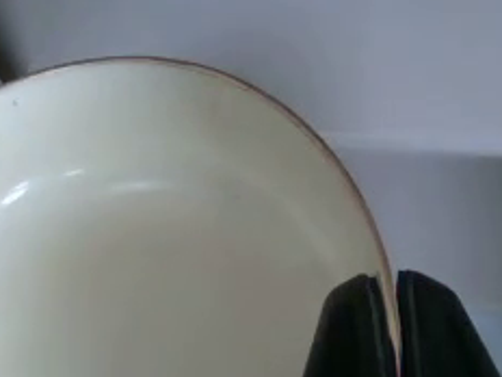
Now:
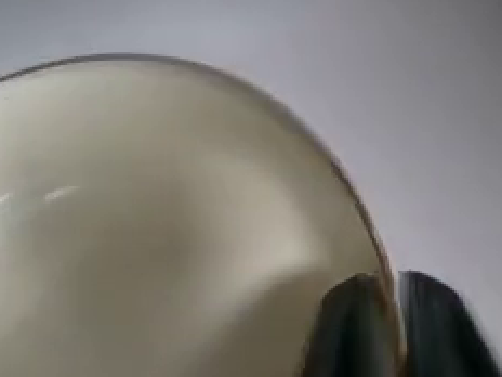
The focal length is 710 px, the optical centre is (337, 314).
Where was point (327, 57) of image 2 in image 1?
out of view
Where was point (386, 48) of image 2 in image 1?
out of view
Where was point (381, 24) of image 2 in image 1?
out of view
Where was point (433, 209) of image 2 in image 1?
out of view
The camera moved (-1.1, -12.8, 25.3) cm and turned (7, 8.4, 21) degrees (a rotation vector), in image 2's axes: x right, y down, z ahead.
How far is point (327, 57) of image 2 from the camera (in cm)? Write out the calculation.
In image 1: out of view, so can't triangulate
Depth: about 16.3 cm
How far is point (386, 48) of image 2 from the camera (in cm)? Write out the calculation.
In image 1: out of view, so can't triangulate
Depth: about 16.1 cm
